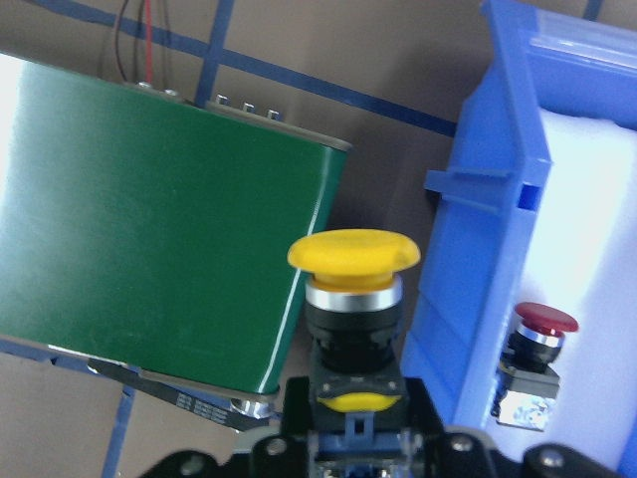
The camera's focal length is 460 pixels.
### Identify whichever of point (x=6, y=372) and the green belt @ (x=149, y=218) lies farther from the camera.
point (x=6, y=372)

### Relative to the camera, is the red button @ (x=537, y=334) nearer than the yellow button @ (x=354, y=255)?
no

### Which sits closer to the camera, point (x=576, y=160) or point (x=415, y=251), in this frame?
point (x=415, y=251)

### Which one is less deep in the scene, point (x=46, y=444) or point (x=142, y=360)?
point (x=142, y=360)

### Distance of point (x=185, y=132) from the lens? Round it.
approximately 24 centimeters

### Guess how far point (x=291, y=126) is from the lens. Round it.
approximately 25 centimeters

